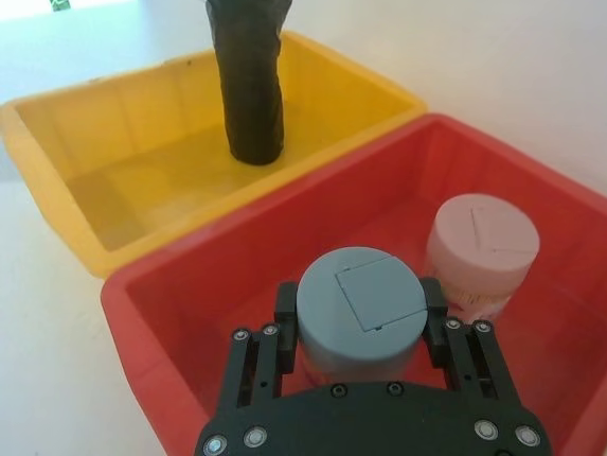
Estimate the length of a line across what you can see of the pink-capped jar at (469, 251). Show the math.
Real span: about 4.7 cm
Endpoints: (431, 231), (523, 280)
Apparent span = sqrt((523 - 431)^2 + (280 - 231)^2) = 104 px
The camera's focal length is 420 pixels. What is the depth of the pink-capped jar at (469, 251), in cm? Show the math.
Distance = focal length * real span / apparent span = 420 * 4.7 / 104 = 19.0 cm
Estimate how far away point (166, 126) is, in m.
0.35
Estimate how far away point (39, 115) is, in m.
0.28
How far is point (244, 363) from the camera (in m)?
0.14
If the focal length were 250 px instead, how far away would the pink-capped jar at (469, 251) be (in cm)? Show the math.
Distance = focal length * real span / apparent span = 250 * 4.7 / 104 = 11.3 cm
